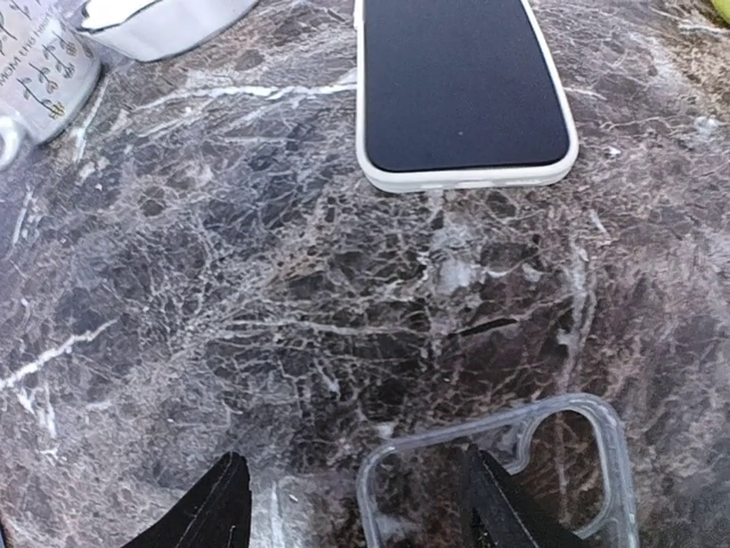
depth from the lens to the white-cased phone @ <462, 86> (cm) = 12.5
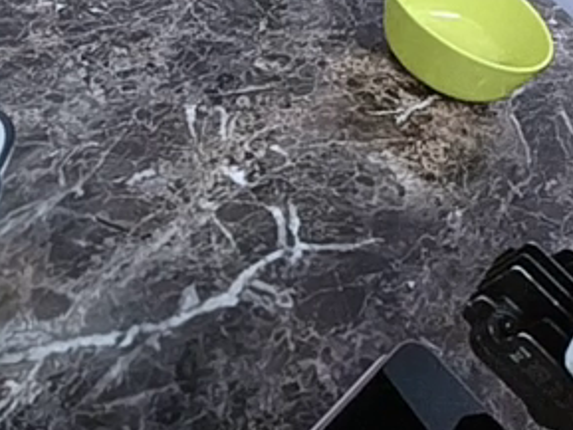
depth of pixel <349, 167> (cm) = 36.0
